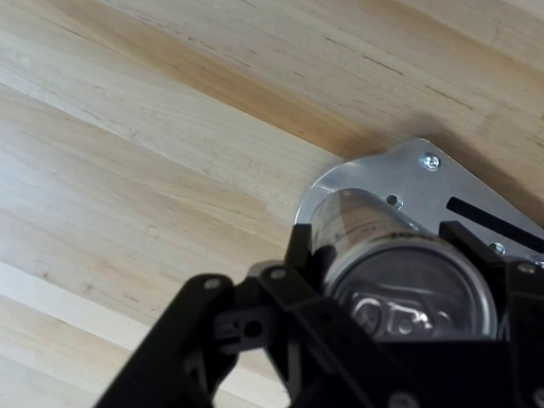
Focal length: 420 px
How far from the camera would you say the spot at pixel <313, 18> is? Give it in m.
0.350 m
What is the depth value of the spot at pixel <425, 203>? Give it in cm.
35.7 cm
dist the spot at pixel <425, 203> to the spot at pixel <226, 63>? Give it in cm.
21.3 cm
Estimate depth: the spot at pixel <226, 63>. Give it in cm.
36.6 cm
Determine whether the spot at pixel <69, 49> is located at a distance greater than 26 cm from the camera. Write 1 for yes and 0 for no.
1
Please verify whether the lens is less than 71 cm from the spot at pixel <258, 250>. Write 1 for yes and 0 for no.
1
